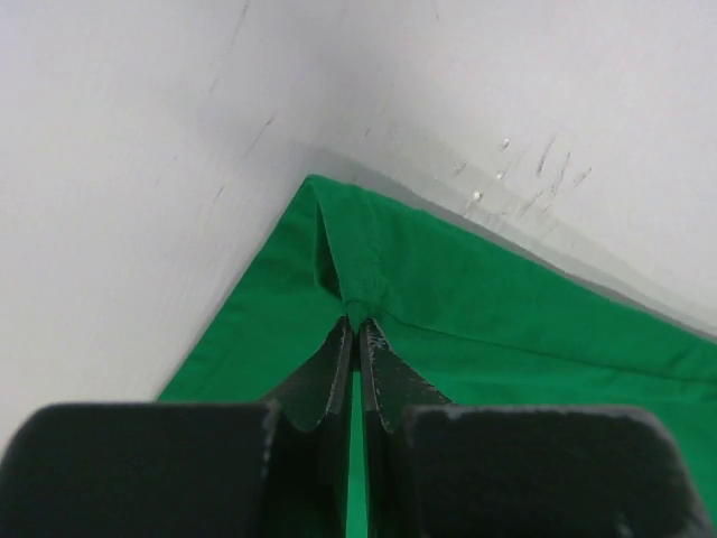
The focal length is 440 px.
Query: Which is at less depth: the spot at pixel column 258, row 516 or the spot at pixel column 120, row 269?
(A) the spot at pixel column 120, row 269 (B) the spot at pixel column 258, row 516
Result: (B) the spot at pixel column 258, row 516
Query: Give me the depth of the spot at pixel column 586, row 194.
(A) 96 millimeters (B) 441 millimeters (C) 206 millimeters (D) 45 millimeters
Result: (C) 206 millimeters
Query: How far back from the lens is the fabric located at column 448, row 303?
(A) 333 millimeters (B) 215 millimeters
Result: (B) 215 millimeters
